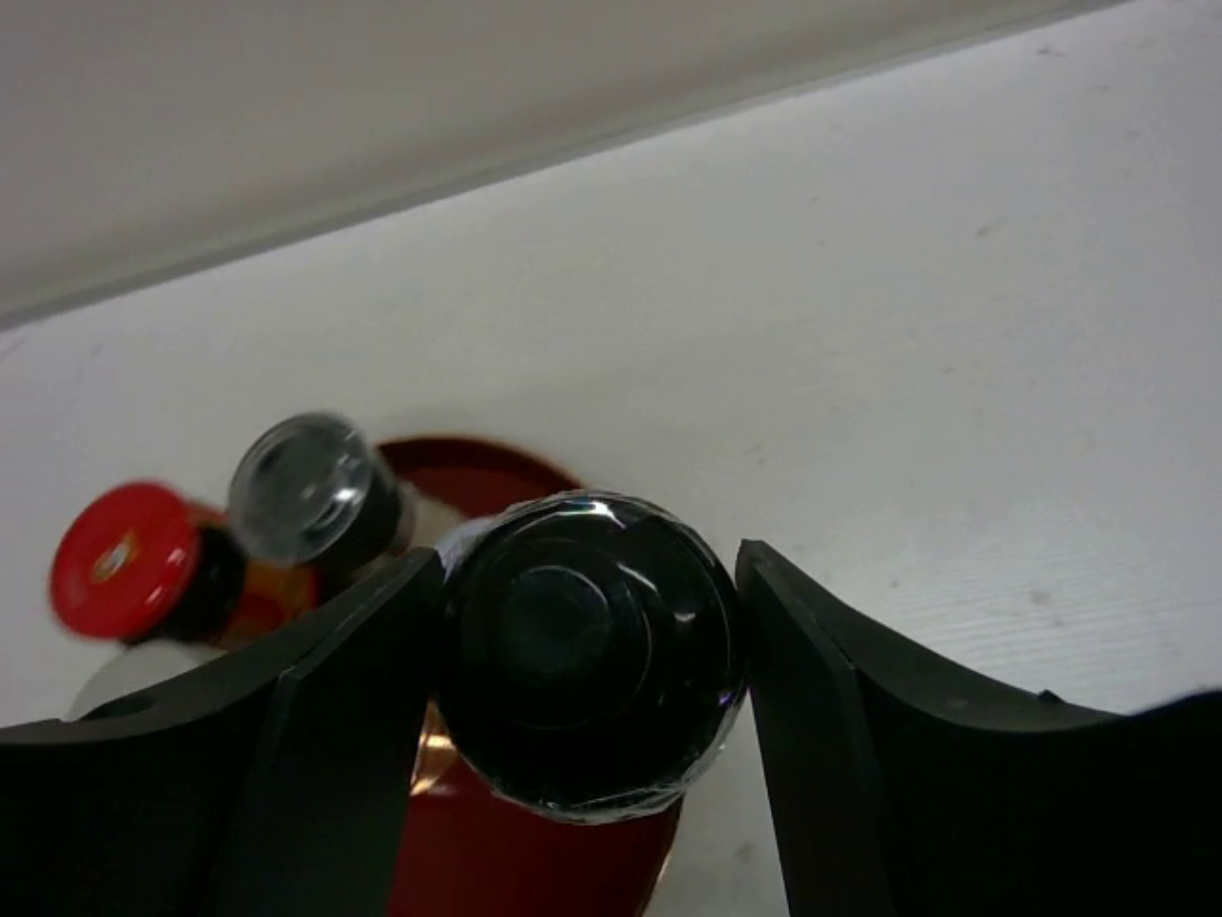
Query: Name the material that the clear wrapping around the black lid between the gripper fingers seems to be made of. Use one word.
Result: Plastic
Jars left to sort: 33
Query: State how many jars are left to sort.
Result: 33 jars
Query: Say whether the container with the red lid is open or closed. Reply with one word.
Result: Closed
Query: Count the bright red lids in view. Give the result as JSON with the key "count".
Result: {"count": 1}
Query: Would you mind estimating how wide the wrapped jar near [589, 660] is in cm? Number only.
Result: 5.1
